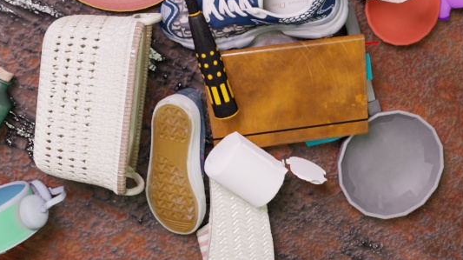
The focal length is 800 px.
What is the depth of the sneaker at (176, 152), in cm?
117.7
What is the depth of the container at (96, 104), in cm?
107.8
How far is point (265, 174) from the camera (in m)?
1.12
